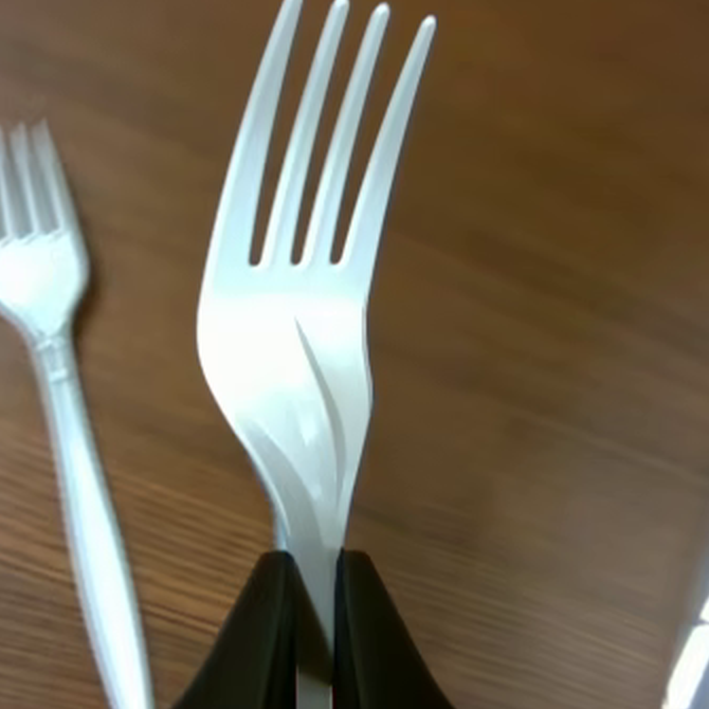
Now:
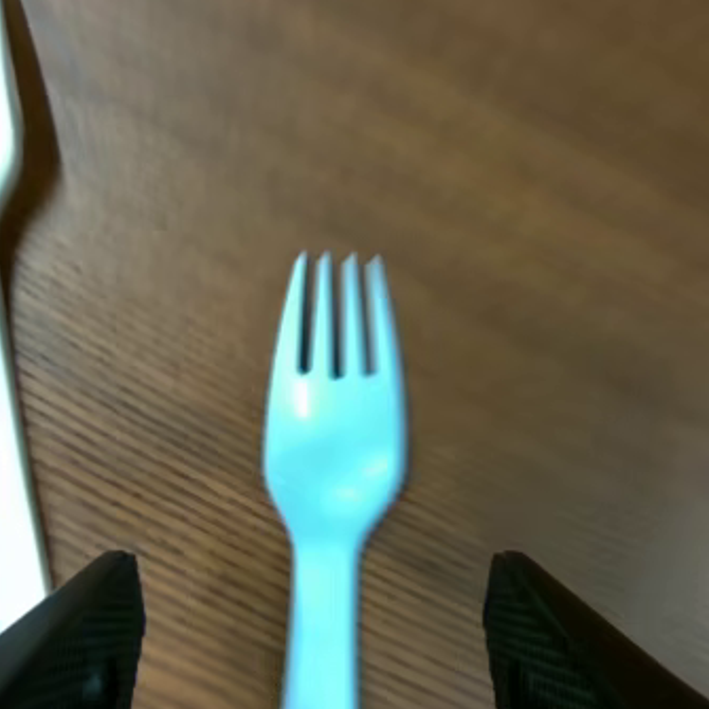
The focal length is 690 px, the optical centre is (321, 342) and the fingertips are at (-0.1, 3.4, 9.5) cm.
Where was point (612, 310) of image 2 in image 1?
[464, 338]
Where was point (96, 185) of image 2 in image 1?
[124, 293]
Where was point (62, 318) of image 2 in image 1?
[113, 379]
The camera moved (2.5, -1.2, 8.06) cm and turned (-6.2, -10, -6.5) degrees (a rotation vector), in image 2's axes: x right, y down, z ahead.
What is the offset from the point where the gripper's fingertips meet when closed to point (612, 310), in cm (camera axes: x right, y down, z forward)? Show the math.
Same point in image 1: (464, 338)
Lens distortion: small
With the camera's turn undone = (464, 338) rotated by (6.2, 10, 6.5) degrees = (601, 285)
Disparity in y = 285 - 310 = -25 px
Pixels from centre = 285 - 342 = -57 px
Depth = (focal length * move down - pixels from centre * move ahead) / disparity = (690 * (-1.2) - (-57) * 8.06) / (-25) = (-828 - (-459.42)) / (-25) = -368.58 / (-25) = 14.7 cm
Right of the camera = (x - centre x) * depth / focal length = (612 - 321) * 14.7 / 690 = 6.2 cm
Down from the camera = (y - centre y) * depth / focal length = (310 - 342) * 14.7 / 690 = -0.7 cm
Offset = (right, down, depth) - fingertips = (6.2, -0.7, 14.7) - (-0.1, 3.4, 9.5) = (6.3, -4.1, 5.2) cm
Would closing now pinch that exact spot? no
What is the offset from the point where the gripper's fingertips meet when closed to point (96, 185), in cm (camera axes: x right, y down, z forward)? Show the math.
Same point in image 1: (124, 293)
Lens distortion: small
With the camera's turn undone = (124, 293) rotated by (6.2, 10, 6.5) degrees = (258, 205)
Disparity in x = 258 - 96 = 162 px
Pixels from centre = 258 - 321 = -63 px
Depth = (focal length * move right - pixels from centre * move ahead) / disparity = (690 * 2.5 - (-63) * 8.06) / 162 = (1725 - (-507.78)) / 162 = 2232.78 / 162 = 13.8 cm
Right of the camera = (x - centre x) * depth / focal length = (96 - 321) * 13.8 / 690 = -4.5 cm
Down from the camera = (y - centre y) * depth / focal length = (185 - 342) * 13.8 / 690 = -3.1 cm
Offset = (right, down, depth) - fingertips = (-4.5, -3.1, 13.8) - (-0.1, 3.4, 9.5) = (-4.4, -6.5, 4.3) cm
Would closing now pinch that exact spot? no
